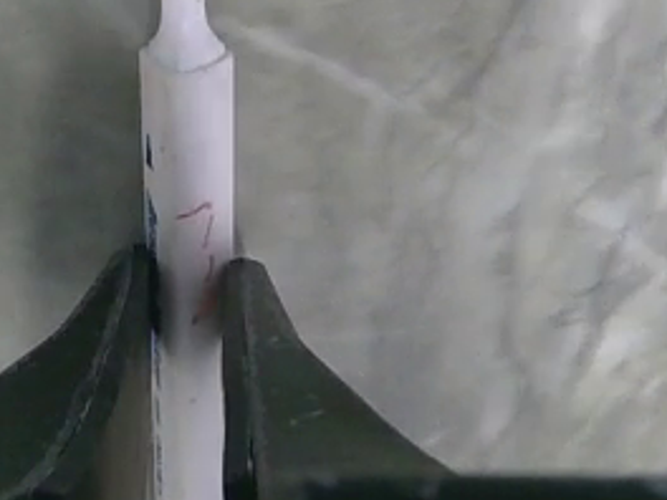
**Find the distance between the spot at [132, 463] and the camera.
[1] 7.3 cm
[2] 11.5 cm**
[2] 11.5 cm

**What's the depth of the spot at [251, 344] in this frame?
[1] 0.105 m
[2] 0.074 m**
[1] 0.105 m

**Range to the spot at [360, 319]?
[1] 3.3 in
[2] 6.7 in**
[2] 6.7 in

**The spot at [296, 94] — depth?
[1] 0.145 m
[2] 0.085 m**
[1] 0.145 m

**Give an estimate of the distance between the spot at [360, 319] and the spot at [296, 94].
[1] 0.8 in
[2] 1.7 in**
[2] 1.7 in

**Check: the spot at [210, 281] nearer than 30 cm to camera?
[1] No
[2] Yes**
[2] Yes

